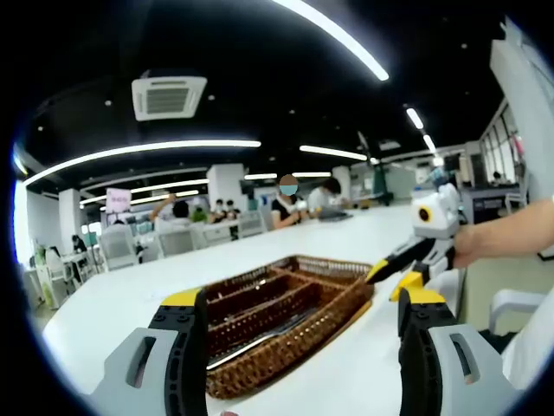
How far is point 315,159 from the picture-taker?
15.697 ft

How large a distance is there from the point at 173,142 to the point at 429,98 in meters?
4.818

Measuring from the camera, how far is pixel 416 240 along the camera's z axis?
0.257 metres

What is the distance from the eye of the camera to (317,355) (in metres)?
0.183

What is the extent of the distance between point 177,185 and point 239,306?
16.834 feet

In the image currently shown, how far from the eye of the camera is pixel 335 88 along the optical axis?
93.42 inches

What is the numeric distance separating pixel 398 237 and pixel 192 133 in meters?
3.332

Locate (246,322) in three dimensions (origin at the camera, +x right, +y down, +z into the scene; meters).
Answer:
(-0.072, 0.158, 0.226)

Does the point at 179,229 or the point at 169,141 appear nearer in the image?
the point at 179,229

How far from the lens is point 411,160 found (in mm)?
3942

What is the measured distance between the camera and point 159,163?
3135 mm

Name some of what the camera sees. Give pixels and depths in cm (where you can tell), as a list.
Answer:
- white table (131, 294)
- brown wicker tray (359, 304): 27.3 cm

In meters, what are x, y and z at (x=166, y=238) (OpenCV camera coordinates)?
(-1.252, 0.242, 1.449)

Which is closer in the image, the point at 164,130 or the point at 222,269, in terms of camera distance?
the point at 222,269

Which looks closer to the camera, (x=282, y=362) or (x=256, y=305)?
(x=282, y=362)

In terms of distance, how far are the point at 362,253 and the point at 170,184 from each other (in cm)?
508.3

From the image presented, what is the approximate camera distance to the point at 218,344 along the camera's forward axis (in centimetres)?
19.1

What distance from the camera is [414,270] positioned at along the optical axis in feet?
0.660
